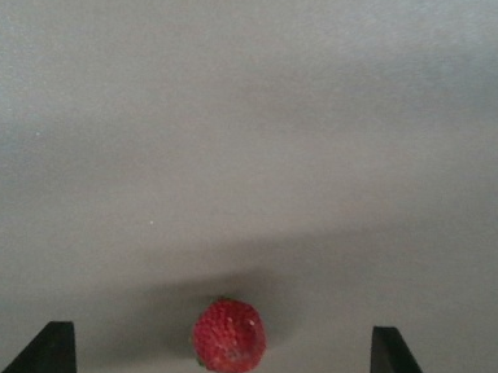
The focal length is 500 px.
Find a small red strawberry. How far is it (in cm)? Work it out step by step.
Position in the image: (227, 334)
Edges: (192, 336), (265, 336)
Span in the image = 265 - 192 = 73 px
Actual span ≈ 3.0 cm
Depth = focal length × actual span / span in the image = 500 × 3.0 / 73 = 20.5 cm
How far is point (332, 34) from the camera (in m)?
0.21
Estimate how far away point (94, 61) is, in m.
0.20
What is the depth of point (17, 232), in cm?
20.8
